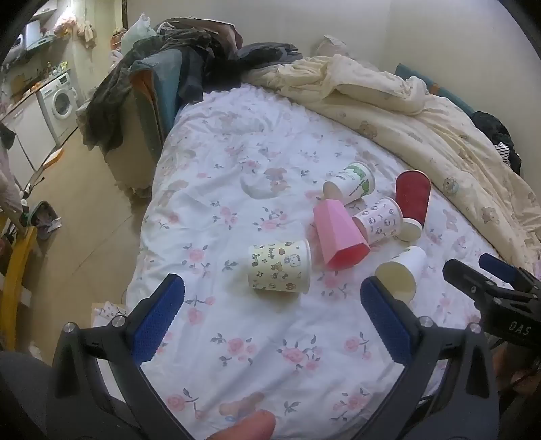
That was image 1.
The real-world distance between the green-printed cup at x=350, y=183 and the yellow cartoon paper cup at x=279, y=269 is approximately 0.203 m.
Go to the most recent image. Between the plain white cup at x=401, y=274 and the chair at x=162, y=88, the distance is 0.605 m.
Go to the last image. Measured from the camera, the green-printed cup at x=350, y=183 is 0.335 m away.
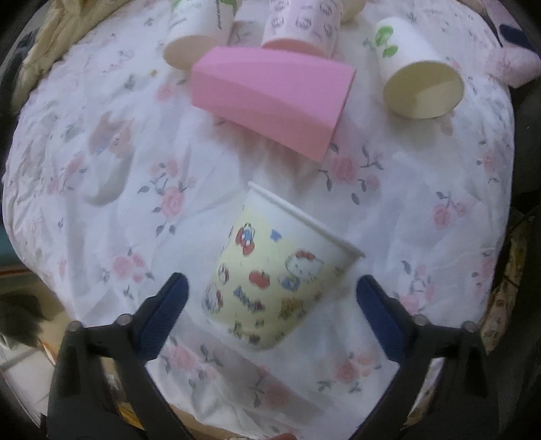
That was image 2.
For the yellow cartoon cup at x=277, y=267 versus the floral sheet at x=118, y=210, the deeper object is the floral sheet.
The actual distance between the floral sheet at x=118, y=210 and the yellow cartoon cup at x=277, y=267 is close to 0.154 m.
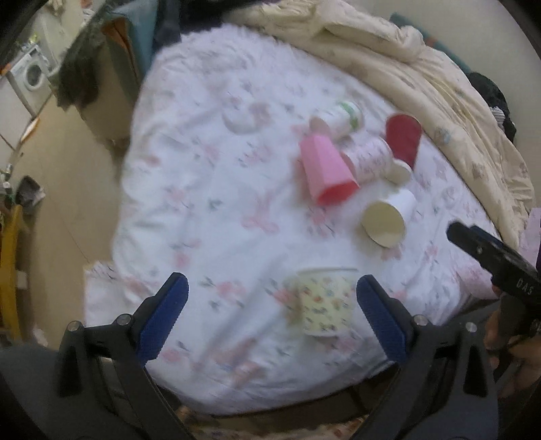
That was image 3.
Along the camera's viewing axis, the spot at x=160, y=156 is 0.256 m out.
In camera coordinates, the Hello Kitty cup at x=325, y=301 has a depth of 0.186 m.
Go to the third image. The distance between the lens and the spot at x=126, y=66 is 0.294 m.
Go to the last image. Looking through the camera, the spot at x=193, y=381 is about 0.165 m away.
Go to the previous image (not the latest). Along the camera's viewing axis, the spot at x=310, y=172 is 0.140 m out.
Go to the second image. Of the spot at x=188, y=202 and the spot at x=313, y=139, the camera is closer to the spot at x=313, y=139.
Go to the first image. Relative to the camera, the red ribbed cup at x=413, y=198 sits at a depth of 0.328 m.
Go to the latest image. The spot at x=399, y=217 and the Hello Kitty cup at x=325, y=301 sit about 0.146 m from each other.
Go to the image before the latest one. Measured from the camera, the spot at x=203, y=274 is 0.140 m away.
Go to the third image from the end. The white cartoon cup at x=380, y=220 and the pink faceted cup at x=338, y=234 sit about 0.083 m from each other.
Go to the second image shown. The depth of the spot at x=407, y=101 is 0.120 m.
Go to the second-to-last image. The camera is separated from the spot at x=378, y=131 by 0.139 m.
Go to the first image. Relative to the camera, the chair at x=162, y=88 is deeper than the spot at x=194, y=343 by 0.190 m.
